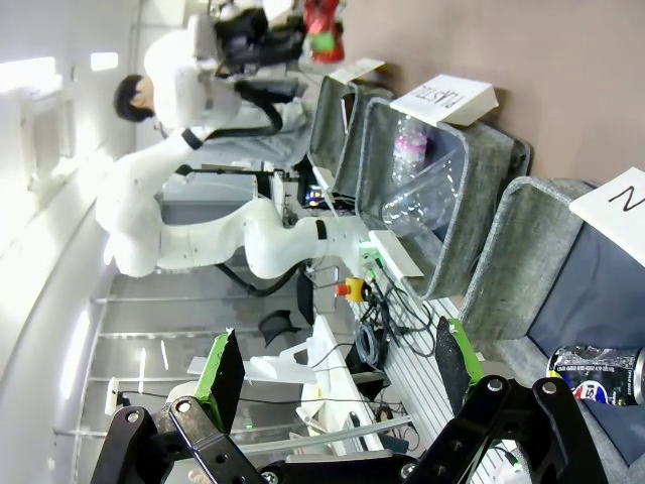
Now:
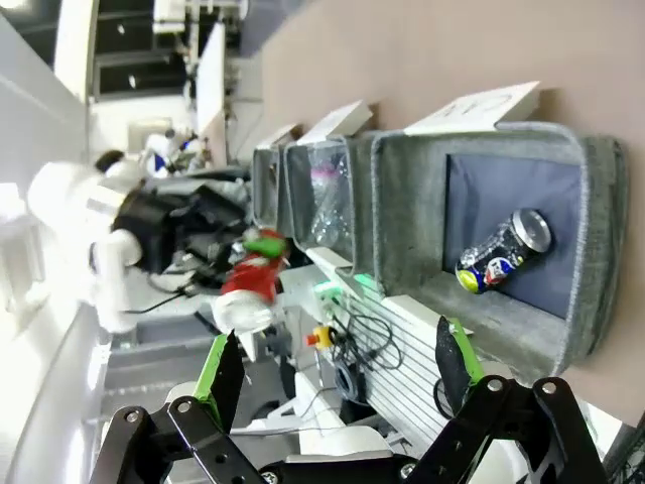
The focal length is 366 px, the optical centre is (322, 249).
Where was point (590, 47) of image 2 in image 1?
out of view
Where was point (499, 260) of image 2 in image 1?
[597, 386]
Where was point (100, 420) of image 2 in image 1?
[109, 301]
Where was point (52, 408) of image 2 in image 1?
[63, 287]
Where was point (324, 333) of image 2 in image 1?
[357, 287]
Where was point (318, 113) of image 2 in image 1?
[417, 63]
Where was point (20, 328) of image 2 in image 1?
[40, 207]
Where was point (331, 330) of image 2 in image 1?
[365, 286]
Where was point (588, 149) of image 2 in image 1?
out of view
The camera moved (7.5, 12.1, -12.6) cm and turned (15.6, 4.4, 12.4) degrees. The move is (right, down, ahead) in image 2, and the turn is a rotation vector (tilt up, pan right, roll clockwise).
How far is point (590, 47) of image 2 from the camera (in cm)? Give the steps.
In image 1: out of view, so can't triangulate
Estimated depth ≈ 24.2 cm
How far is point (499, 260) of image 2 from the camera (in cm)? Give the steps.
In image 1: (597, 386)
Lens distortion: too large to triangulate
Estimated depth ≈ 35.7 cm
